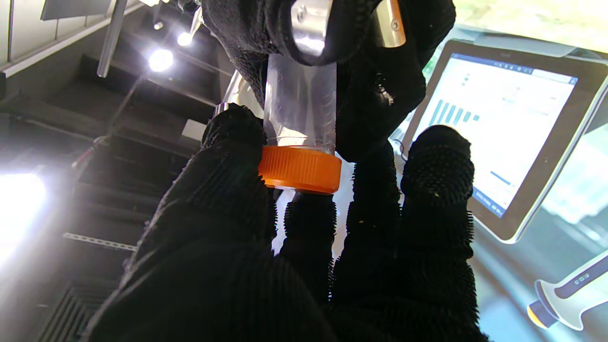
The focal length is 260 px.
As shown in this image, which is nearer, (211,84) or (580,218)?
(580,218)

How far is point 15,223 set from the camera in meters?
2.013

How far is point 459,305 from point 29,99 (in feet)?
15.154

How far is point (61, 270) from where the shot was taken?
6.313ft

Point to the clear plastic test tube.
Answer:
[300, 107]

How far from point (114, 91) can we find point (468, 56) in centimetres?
494.7

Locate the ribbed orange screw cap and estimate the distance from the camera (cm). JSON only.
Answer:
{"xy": [300, 168], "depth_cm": 11.1}

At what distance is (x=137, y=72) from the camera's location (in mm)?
4124

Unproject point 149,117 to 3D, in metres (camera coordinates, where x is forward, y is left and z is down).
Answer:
(4.009, 2.357, -0.817)

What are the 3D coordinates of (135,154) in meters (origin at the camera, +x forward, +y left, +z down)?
(3.251, 2.086, -0.197)

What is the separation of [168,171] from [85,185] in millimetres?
881

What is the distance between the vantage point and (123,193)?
2733 millimetres

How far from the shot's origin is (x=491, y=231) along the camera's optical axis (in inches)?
21.71

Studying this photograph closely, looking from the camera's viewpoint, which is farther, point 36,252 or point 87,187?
point 87,187

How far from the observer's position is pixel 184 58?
417.1 centimetres

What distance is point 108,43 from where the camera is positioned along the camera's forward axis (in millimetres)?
1031

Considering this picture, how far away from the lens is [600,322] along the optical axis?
0.392 metres

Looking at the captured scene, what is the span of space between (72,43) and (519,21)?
4957 millimetres

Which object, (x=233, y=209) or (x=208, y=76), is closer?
(x=233, y=209)
